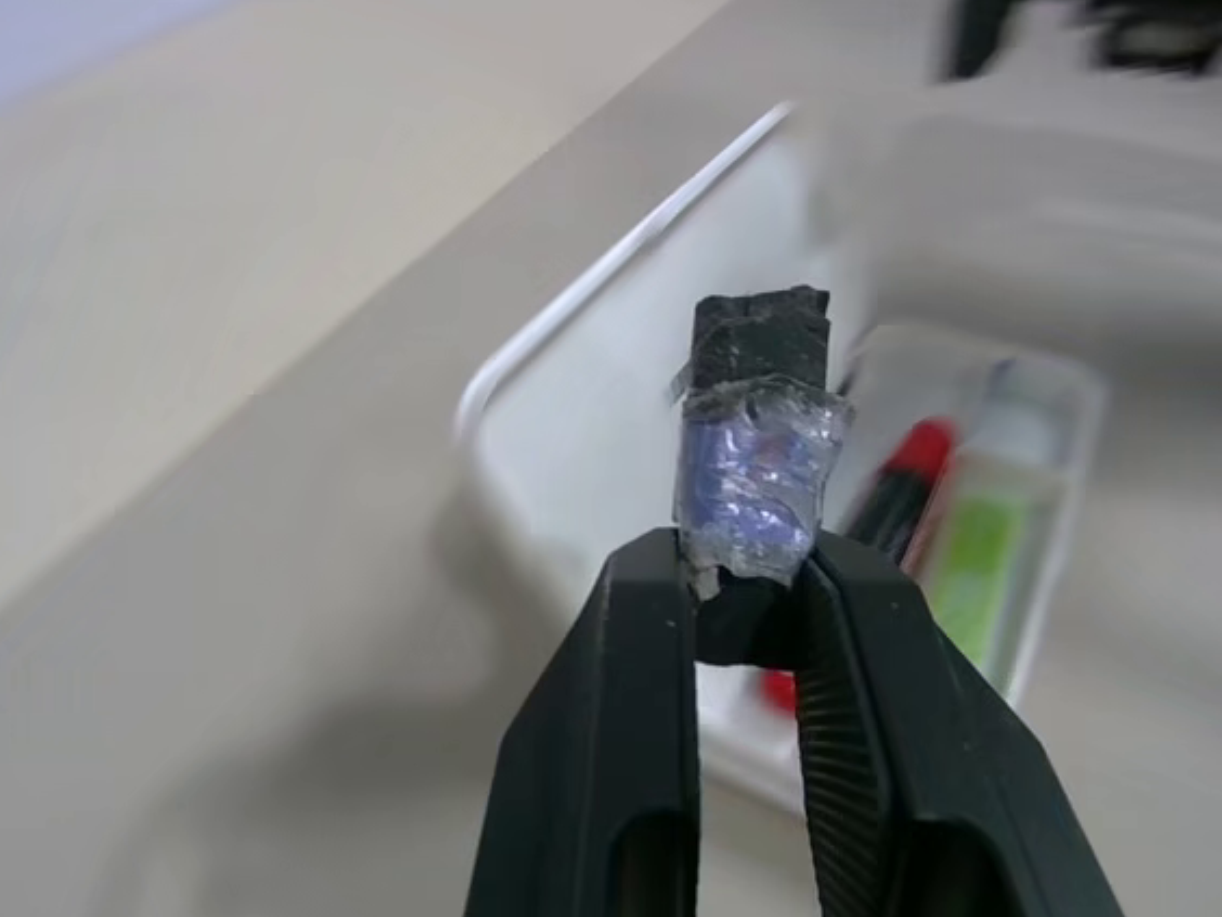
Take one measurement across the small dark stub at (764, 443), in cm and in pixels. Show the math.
Actual span ≈ 1.8 cm
Endpoints: (681, 443), (841, 443)
Span in the image = 841 − 681 = 160 px
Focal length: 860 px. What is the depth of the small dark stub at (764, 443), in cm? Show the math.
Depth = focal length × actual span / span in the image = 860 × 1.8 / 160 = 9.7 cm
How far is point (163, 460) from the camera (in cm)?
33.5
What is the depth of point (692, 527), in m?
0.091
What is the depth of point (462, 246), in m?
0.422
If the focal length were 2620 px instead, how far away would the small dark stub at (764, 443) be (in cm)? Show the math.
Depth = focal length × actual span / span in the image = 2620 × 1.8 / 160 = 29.5 cm
